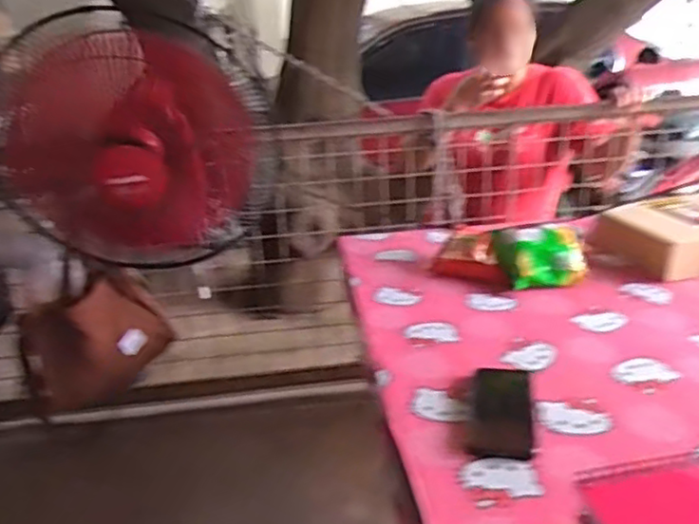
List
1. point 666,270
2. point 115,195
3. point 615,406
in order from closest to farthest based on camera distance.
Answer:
point 615,406
point 115,195
point 666,270

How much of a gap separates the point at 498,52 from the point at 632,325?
98.5cm

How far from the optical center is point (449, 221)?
4.804 ft

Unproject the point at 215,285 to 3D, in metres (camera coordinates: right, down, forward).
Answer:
(-0.293, 0.051, 1.445)

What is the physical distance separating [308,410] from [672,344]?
0.95m

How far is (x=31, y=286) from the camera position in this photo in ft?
4.53

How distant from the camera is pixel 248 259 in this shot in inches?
56.55

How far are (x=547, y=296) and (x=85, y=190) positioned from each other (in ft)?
2.97

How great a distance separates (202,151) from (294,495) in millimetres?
909

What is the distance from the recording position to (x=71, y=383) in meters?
1.38

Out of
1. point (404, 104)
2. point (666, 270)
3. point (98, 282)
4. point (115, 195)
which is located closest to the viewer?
point (115, 195)

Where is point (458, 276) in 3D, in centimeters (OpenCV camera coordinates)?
(18.9, 2.6, 115.4)

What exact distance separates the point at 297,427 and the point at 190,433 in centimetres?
26.2

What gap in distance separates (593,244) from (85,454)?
118.0cm

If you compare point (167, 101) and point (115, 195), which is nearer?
point (115, 195)

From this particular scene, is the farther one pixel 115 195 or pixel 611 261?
pixel 611 261

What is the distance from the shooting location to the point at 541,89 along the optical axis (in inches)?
67.00

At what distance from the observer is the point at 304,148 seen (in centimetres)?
136.1

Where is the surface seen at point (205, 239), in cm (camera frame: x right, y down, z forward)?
(-29.8, -4.6, 137.5)

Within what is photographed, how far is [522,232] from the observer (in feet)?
3.73

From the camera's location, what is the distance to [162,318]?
1411 millimetres

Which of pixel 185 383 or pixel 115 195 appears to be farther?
pixel 185 383

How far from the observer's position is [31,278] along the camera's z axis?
1371 millimetres
